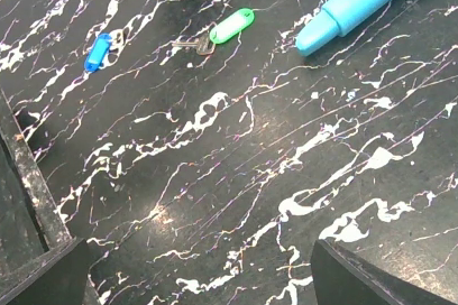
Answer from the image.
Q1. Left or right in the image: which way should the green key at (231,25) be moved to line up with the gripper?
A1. left

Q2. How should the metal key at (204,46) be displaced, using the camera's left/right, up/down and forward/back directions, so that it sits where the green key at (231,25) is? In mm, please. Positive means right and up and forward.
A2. +27, +18, -9

